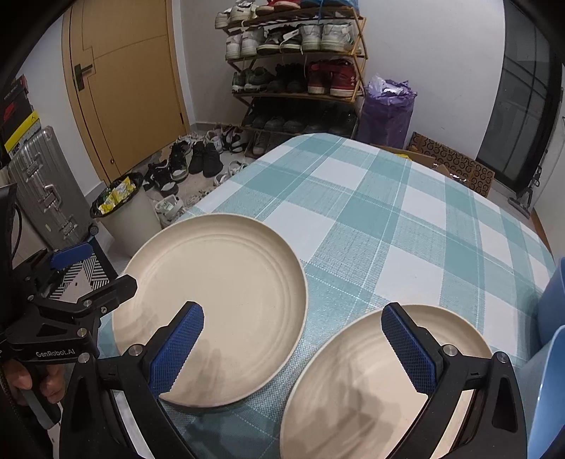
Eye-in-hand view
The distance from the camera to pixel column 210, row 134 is 49 inches.
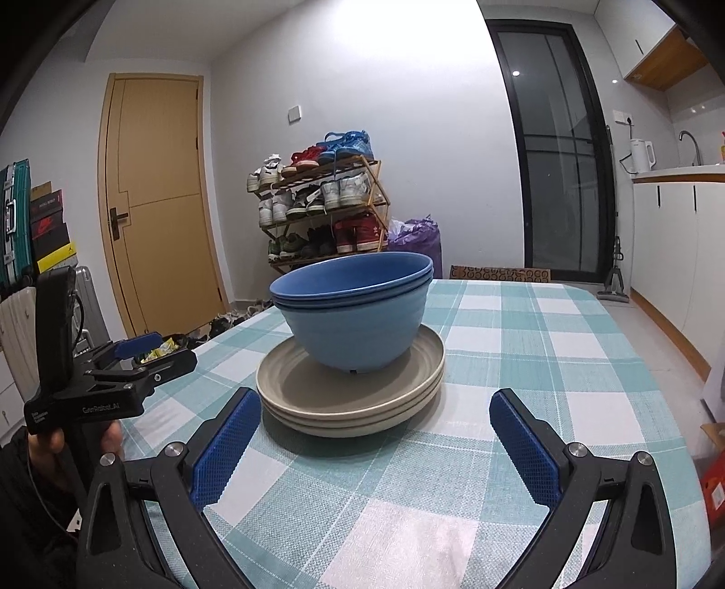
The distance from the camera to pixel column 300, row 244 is 55 inches.
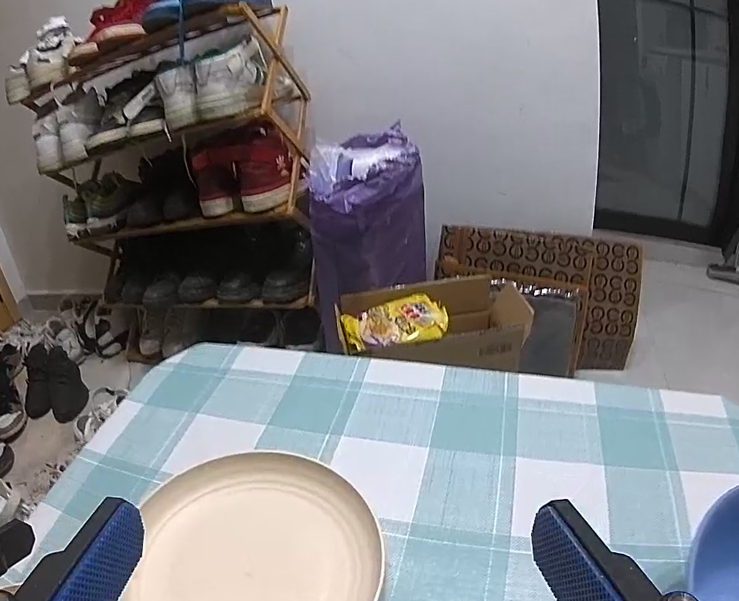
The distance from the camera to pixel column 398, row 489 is 14 inches.
